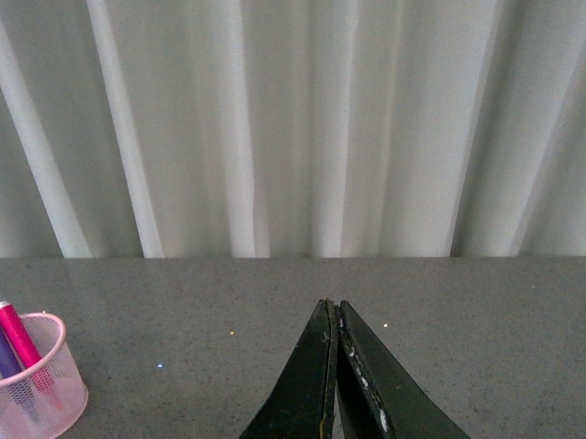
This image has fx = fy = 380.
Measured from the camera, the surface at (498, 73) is 20 inches away.
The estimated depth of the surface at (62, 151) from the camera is 22 inches.
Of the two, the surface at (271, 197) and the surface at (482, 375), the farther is the surface at (271, 197).
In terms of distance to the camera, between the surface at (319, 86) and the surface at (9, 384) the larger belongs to the surface at (319, 86).
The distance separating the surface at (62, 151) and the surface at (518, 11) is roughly 26 inches.
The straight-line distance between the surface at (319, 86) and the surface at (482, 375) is 16 inches.
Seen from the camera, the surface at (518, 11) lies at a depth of 19 inches.
